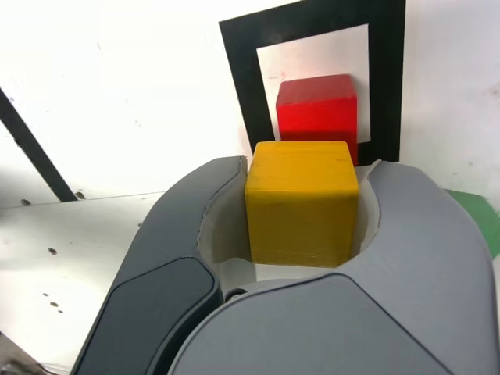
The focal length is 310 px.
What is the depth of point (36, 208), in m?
0.291
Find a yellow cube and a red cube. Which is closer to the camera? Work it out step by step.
Yellow cube: pixel (298, 230), depth: about 11.1 cm
Red cube: pixel (316, 108), depth: about 15.0 cm
Depths: 11.1 < 15.0
Closer: yellow cube
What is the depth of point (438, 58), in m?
0.165
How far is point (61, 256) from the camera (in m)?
0.331
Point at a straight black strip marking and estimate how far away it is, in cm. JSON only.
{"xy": [11, 119], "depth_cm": 23.4}
